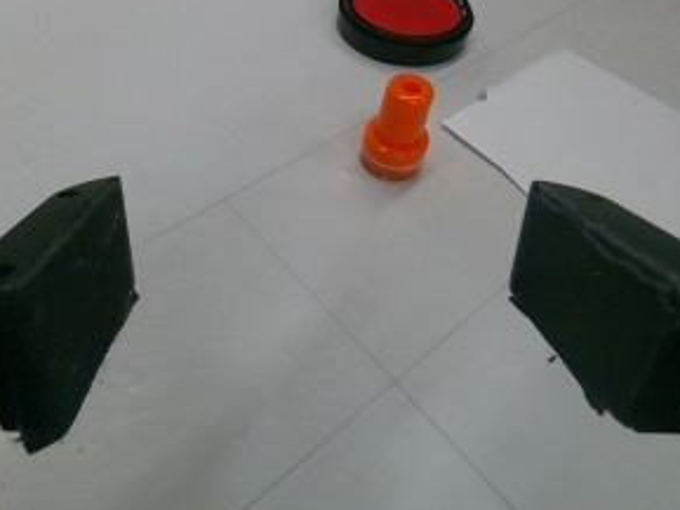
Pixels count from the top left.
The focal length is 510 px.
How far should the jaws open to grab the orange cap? Approx. 0.021m.
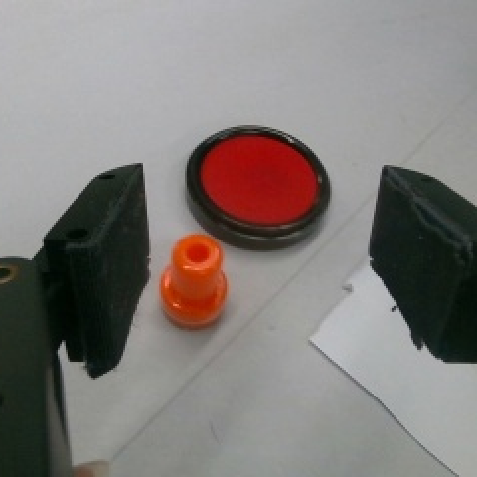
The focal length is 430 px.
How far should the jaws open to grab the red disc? Approx. 0.055m.
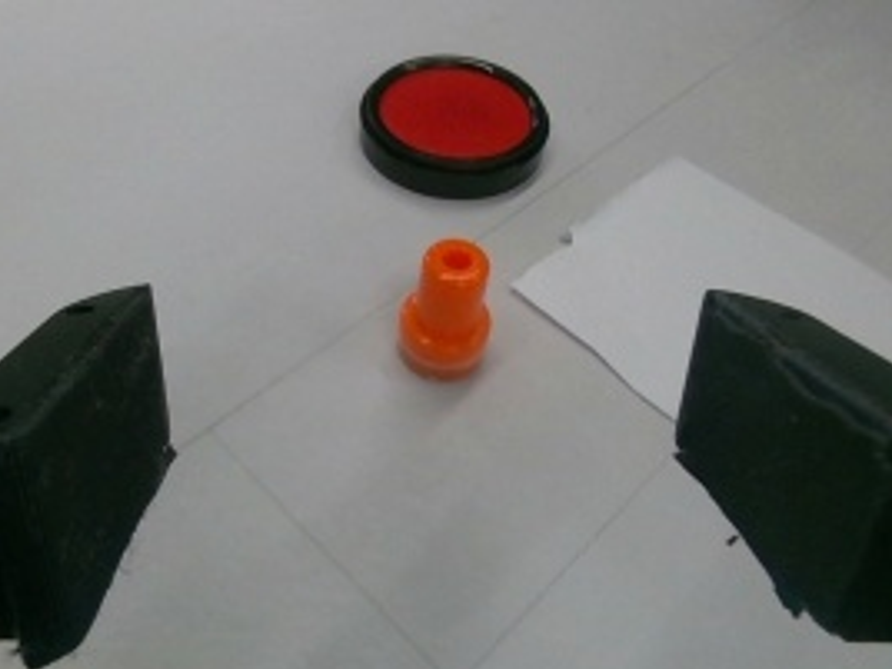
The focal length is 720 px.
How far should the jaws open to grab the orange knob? Approx. 0.023m.
